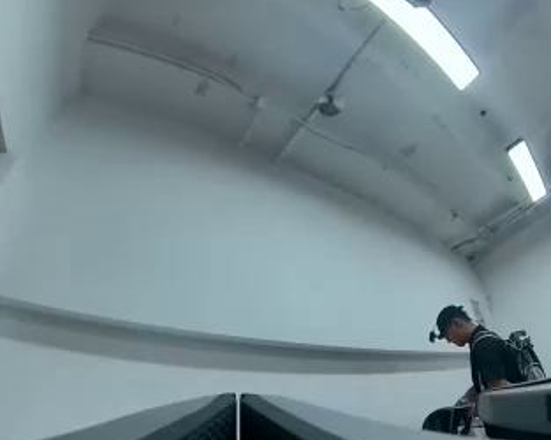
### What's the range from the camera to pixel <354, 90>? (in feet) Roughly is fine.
Roughly 8 feet.

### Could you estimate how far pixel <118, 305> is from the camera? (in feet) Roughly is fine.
Depth: 3 feet.

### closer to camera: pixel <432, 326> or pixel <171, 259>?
Pixel <171, 259> sits closer.

